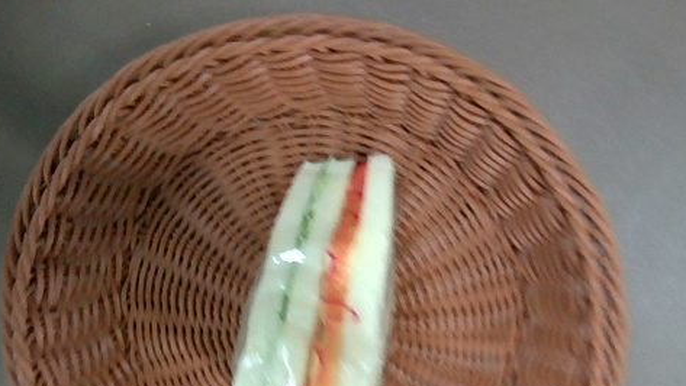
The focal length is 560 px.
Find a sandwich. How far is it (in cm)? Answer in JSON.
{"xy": [318, 315], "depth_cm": 21.9}
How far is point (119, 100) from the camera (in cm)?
23.0
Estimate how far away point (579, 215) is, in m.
0.245
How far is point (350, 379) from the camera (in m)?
0.208
